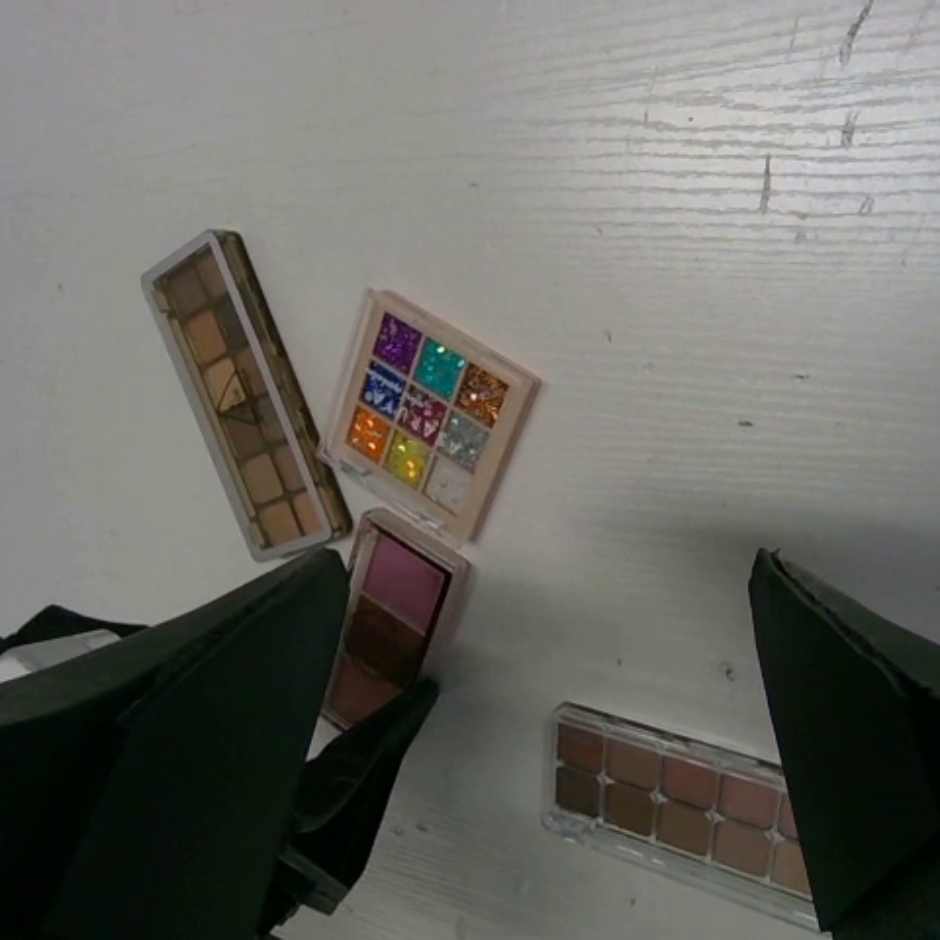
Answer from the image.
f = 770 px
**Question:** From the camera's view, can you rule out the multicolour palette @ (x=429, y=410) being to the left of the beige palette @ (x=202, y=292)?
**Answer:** yes

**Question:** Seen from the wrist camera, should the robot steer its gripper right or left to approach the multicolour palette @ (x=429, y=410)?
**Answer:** left

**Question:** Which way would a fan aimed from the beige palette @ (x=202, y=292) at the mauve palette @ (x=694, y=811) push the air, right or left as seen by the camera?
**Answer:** right

